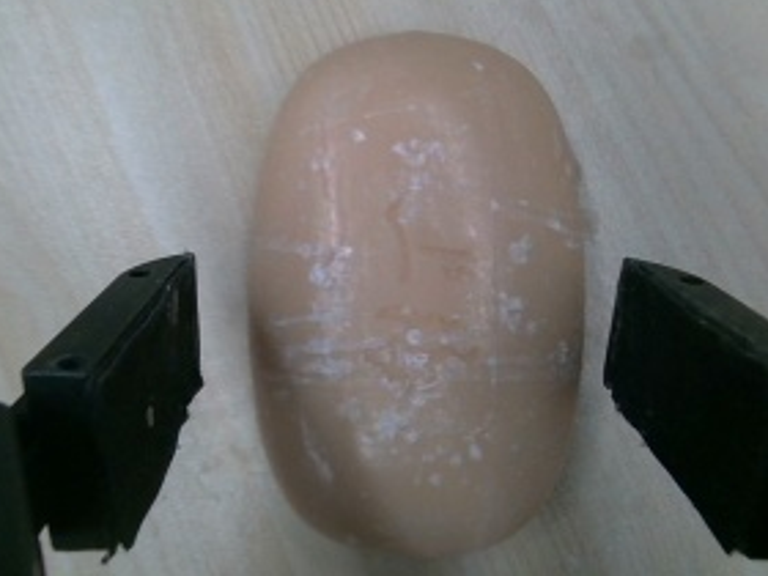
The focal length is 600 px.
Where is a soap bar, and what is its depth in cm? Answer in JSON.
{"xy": [415, 242], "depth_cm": 9.6}
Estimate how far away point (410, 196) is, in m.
0.097
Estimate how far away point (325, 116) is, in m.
0.102
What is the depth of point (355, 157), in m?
0.098
